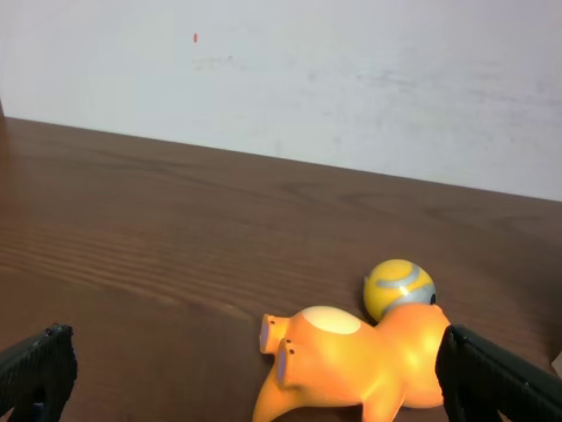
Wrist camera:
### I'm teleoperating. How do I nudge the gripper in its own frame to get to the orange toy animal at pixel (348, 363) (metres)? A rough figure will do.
0.06 m to the right, then 0.10 m down, then 0.09 m forward.

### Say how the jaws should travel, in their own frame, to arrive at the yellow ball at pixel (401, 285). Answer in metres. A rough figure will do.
0.12 m to the right, then 0.11 m down, then 0.17 m forward.

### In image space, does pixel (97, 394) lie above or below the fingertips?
Below.

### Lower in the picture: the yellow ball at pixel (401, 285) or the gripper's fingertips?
The gripper's fingertips.

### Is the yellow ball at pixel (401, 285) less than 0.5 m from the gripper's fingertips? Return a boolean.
True

